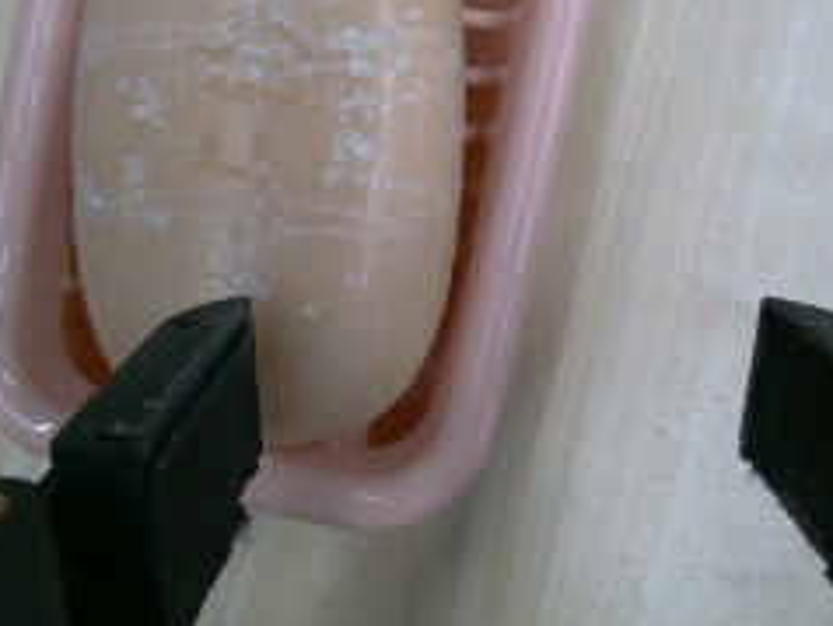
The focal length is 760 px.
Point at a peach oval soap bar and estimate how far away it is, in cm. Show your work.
Position in the image: (271, 117)
Edges: (75, 162), (460, 162)
Size in the image = 460 - 75 = 385 px
True size ≈ 5.5 cm
Distance from the camera = focal length · true size / size in the image = 760 · 5.5 / 385 = 10.9 cm
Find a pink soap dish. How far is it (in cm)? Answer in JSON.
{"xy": [372, 480], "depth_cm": 11.6}
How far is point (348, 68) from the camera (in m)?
0.103
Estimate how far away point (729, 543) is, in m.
0.147
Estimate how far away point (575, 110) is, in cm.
14.4
